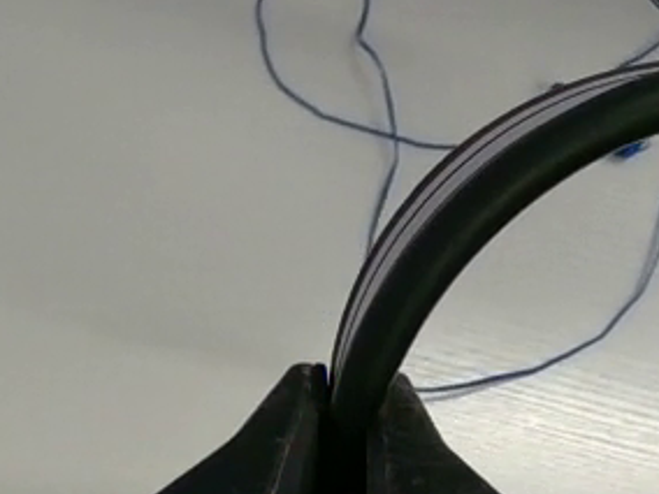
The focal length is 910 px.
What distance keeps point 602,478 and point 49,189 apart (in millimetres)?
301

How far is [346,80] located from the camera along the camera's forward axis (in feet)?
1.59

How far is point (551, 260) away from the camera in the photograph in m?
0.46

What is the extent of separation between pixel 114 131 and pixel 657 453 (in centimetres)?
31.3

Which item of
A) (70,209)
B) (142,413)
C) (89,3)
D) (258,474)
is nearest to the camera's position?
(258,474)

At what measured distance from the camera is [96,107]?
46.2 centimetres

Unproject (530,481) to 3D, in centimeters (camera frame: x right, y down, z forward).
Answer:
(9.6, 11.2, 42.4)

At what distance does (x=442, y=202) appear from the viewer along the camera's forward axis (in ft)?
0.38

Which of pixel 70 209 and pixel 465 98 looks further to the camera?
pixel 465 98

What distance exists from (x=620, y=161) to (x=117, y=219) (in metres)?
0.27

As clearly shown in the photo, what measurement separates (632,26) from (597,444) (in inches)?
9.58

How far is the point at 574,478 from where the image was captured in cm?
42.7

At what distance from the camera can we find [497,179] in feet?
0.37

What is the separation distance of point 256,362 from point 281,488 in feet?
1.11

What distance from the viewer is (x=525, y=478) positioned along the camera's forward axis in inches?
16.69

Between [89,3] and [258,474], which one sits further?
[89,3]

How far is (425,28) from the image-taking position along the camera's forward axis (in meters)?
0.50

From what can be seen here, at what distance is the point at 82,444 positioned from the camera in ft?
1.33

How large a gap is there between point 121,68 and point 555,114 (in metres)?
0.39

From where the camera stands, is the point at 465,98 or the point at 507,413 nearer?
the point at 507,413

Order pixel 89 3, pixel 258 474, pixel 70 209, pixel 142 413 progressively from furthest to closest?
pixel 89 3, pixel 70 209, pixel 142 413, pixel 258 474

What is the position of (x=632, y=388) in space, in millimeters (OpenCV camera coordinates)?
(153, 71, 446)

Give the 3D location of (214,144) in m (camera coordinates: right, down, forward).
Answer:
(-0.057, -0.051, 0.463)
